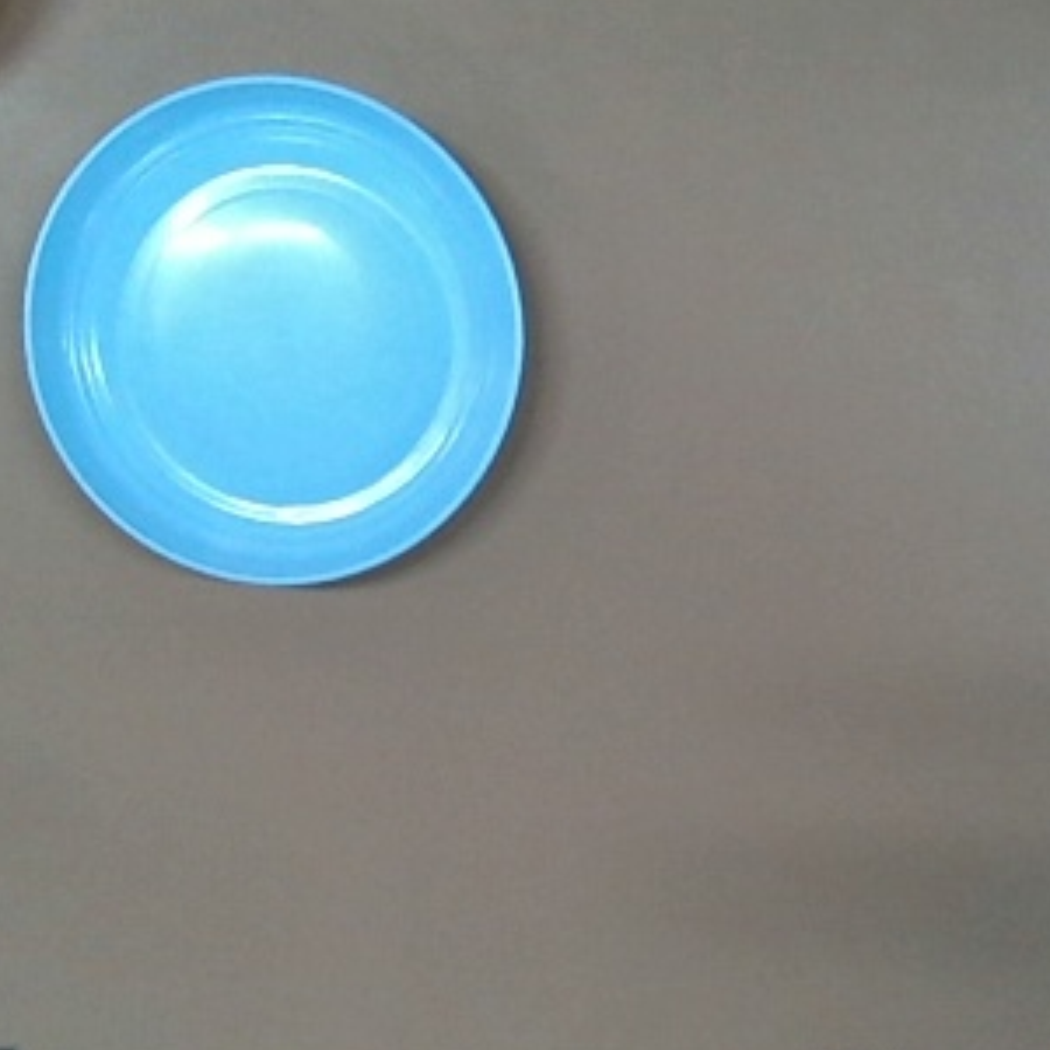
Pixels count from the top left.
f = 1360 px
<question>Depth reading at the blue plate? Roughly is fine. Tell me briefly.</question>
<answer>The depth is 55cm.</answer>
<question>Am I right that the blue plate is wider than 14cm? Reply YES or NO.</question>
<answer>YES</answer>
